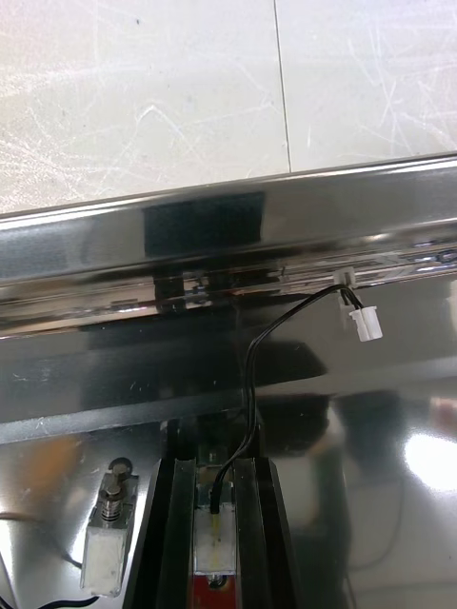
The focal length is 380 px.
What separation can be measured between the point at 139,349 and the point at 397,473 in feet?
0.278

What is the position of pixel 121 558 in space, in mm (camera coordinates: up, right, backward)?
(-72, -27, -101)

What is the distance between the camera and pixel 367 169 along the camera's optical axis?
6.4 cm

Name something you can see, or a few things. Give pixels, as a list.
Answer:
- black cable [248, 365]
- white connector [365, 324]

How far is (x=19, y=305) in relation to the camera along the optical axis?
0.090 meters

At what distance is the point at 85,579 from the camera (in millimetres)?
101

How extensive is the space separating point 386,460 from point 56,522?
0.326ft

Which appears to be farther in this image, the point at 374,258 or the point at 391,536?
the point at 391,536

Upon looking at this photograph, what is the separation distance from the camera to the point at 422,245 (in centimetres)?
8.4

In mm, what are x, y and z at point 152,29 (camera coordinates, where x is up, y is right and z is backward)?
(62, -15, -86)

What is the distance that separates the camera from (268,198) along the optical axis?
6.3 centimetres

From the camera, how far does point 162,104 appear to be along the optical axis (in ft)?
0.291

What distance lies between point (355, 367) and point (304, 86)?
0.242ft

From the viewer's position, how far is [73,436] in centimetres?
10.4

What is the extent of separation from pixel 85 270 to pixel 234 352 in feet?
0.162

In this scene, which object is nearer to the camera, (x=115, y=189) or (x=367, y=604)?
(x=115, y=189)

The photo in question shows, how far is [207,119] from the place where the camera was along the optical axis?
0.295 feet
